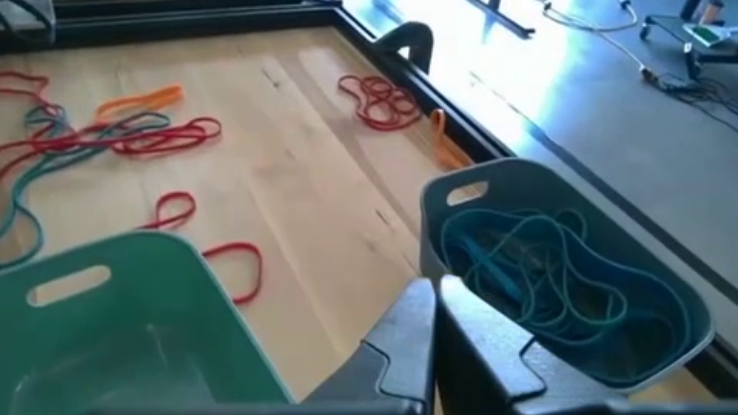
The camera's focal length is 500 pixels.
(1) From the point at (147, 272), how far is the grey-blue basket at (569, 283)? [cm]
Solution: 22.8 cm
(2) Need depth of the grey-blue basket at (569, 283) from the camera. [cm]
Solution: 28.5 cm
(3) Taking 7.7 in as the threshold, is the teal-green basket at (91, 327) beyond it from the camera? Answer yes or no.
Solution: yes
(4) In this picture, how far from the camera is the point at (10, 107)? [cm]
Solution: 40.3 cm
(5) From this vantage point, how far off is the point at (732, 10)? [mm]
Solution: 3154 mm
